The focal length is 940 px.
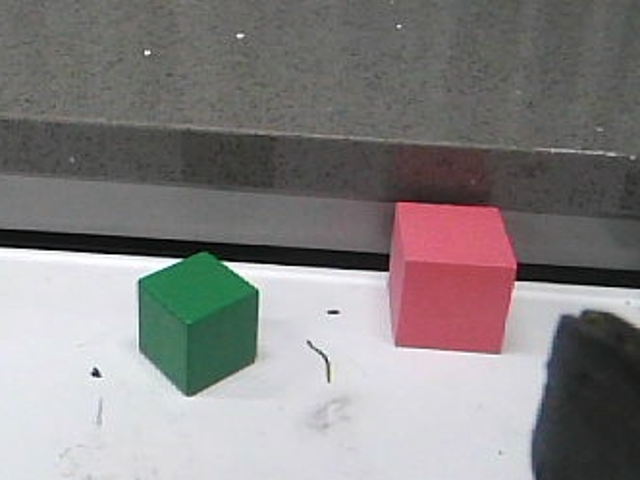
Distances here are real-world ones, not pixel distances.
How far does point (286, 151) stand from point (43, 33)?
0.229 m

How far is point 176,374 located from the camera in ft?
1.669

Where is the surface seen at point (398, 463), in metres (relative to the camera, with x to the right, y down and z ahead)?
(0.037, 0.108, 0.485)

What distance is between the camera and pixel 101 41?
26.15 inches

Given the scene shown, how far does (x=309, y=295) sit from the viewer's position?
58.9 centimetres

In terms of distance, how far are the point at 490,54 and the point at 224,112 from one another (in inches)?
8.41

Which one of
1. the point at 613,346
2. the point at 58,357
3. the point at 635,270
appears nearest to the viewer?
the point at 613,346

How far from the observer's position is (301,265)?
2.028ft

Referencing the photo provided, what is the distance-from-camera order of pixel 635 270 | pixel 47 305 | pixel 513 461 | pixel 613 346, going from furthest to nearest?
pixel 635 270
pixel 47 305
pixel 513 461
pixel 613 346

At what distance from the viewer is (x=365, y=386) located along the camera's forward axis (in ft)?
1.731

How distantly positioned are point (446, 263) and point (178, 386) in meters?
0.158

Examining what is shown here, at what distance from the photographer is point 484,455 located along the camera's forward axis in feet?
1.622

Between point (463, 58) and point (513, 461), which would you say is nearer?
point (513, 461)

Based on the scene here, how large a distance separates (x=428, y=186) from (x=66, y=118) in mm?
224

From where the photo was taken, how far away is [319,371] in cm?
53.4

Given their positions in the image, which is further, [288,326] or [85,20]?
[85,20]

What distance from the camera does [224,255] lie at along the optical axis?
617 mm

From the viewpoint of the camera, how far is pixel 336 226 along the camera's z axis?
1.972 ft

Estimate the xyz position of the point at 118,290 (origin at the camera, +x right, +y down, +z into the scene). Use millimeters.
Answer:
(-124, 31, 579)

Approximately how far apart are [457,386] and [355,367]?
0.055 metres

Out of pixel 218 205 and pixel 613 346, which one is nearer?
pixel 613 346

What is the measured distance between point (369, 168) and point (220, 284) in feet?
0.413

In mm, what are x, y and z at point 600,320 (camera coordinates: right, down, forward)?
(27, 7, 96)
